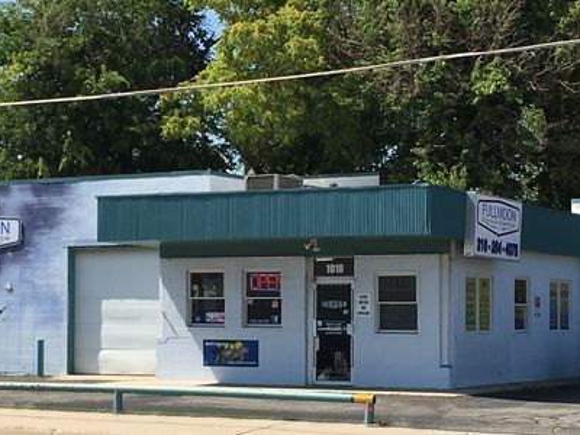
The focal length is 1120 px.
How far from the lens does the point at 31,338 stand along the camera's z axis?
89.6ft

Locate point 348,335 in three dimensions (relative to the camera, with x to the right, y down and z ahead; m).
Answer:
(1.19, 2.39, 22.70)

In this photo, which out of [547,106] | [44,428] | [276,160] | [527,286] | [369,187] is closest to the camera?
[44,428]

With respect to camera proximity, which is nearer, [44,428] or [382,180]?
[44,428]

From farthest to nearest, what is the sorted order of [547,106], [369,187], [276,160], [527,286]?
[276,160], [547,106], [527,286], [369,187]

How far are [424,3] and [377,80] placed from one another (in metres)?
2.62

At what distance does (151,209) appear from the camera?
22746 millimetres

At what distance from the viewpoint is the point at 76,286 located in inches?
1065

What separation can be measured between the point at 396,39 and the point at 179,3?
48.6ft

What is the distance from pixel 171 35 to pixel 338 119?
38.1 feet

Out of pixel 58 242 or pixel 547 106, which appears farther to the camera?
pixel 547 106

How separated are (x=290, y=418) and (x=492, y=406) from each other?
12.3ft

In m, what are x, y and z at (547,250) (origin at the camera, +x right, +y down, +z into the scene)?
(5.86, 0.74, 25.45)

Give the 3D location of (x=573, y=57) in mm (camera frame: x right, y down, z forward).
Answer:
(8103, -4581, 31943)

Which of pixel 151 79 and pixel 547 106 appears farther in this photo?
pixel 151 79

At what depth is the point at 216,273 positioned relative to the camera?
2389 cm

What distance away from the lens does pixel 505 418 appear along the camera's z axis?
1720 cm

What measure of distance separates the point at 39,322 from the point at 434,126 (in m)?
13.5

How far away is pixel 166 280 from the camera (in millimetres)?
24291

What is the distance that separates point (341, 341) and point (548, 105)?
14052 mm

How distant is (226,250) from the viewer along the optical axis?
2351 centimetres

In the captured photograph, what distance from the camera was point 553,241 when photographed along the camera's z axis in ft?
84.3

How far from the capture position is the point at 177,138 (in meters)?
40.8
